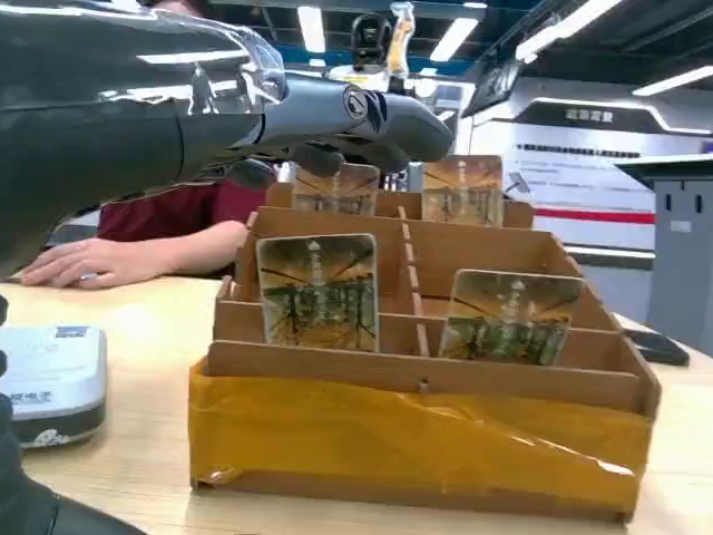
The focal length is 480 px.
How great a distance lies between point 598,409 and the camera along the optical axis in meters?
0.203

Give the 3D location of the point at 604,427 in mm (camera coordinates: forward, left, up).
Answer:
(202, -103, -67)

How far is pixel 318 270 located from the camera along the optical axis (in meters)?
0.219

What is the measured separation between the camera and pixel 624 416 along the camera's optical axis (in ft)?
0.662

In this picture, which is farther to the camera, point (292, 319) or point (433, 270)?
point (433, 270)

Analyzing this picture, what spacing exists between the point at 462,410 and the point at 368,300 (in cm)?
6.4

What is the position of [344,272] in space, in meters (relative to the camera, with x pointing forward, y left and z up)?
(0.220, 0.006, -0.002)

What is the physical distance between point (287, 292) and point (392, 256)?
110 millimetres

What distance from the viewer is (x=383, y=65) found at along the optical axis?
192.5 centimetres

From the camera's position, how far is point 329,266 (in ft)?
0.717

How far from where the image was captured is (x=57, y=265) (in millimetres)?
535

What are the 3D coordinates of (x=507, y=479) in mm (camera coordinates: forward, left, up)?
(202, -63, -89)

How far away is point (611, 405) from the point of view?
20.5 cm

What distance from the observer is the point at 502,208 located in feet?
1.092

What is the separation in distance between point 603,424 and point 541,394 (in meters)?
0.027

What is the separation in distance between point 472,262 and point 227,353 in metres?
0.180

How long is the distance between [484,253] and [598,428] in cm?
13.9

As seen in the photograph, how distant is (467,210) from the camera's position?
1.069 feet

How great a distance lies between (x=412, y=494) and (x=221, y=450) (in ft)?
0.275
